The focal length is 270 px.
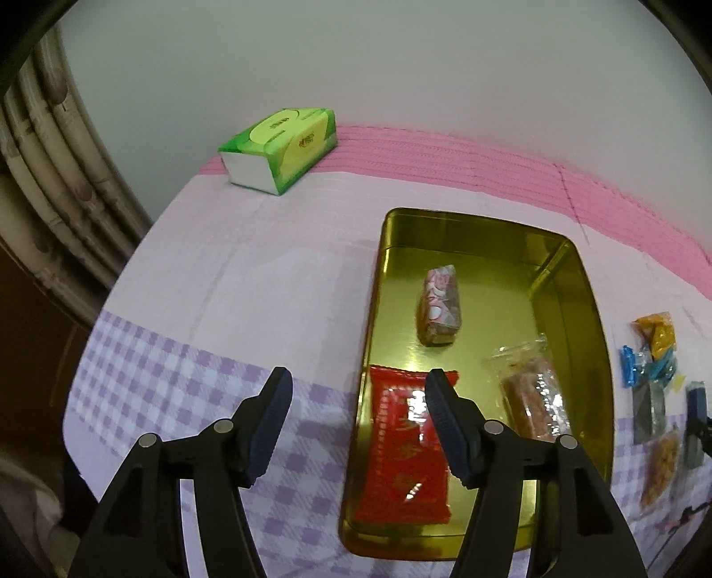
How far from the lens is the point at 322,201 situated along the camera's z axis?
28.0 centimetres

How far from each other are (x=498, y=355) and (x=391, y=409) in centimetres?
9.2

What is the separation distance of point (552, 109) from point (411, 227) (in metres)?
0.33

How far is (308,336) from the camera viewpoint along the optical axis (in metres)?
0.20

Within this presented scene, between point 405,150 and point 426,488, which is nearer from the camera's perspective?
point 426,488

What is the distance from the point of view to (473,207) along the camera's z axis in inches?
10.53

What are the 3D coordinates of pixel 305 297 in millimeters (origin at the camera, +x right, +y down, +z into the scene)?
(-42, -3, 219)

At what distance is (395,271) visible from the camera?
0.741 ft

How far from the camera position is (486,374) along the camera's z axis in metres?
0.18

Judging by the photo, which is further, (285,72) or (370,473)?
(285,72)

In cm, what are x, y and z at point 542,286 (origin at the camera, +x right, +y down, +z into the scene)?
(17.2, -1.3, 21.1)

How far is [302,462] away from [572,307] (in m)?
0.24

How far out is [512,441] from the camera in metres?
0.06

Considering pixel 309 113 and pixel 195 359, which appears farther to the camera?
pixel 309 113

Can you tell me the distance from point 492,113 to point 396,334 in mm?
357

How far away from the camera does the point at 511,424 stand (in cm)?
15.6

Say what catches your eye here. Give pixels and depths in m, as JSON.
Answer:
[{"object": "red packet", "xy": [405, 450], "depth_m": 0.147}]

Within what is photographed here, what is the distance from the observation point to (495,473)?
0.05 meters
